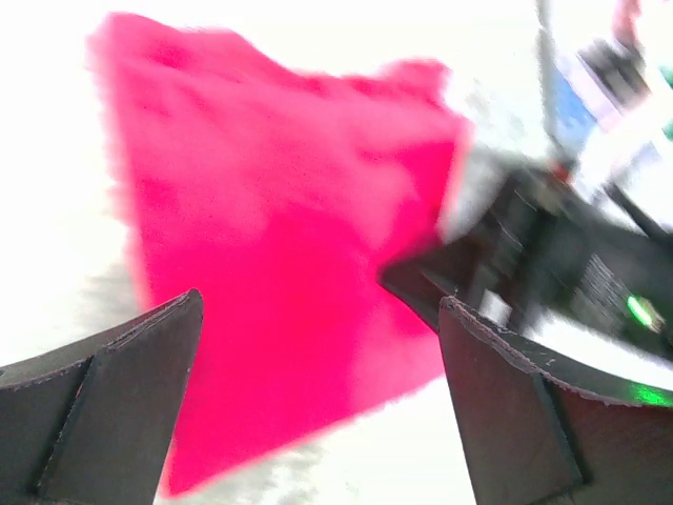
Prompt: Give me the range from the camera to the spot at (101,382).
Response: The spot at (101,382) sits about 8.6 cm away.

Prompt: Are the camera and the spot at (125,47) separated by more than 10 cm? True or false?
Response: true

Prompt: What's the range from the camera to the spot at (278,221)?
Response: That's 23.9 cm.

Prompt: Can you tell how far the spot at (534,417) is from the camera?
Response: Approximately 7.6 cm.

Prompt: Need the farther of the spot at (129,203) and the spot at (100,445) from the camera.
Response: I think the spot at (129,203).

